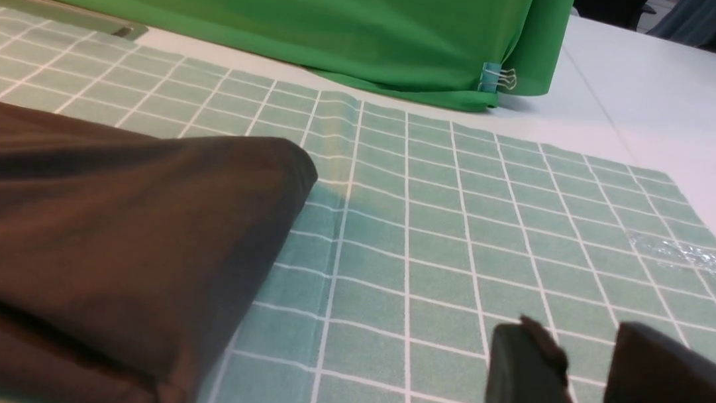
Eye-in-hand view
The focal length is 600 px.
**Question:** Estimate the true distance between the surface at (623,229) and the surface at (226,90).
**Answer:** 378 millimeters

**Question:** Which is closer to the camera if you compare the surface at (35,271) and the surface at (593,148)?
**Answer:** the surface at (35,271)

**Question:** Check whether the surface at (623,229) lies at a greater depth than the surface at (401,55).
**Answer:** nope

